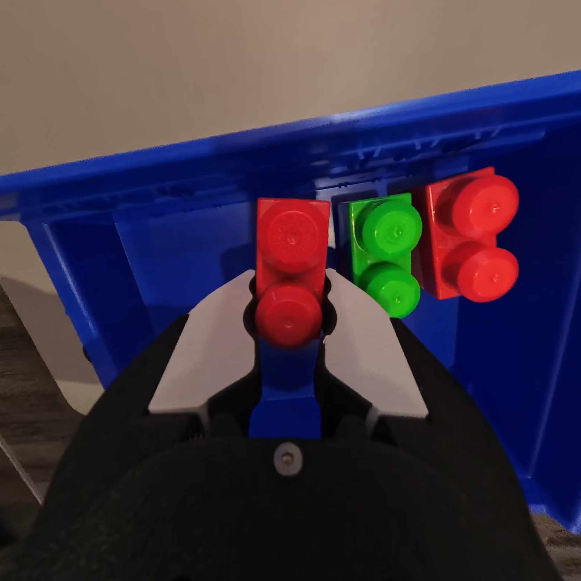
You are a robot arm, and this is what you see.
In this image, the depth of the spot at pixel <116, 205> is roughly 13.5 cm.
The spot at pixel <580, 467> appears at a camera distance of 12.4 cm.
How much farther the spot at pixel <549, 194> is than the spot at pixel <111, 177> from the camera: 2.8 cm.
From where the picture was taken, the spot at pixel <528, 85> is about 7.1 cm away.
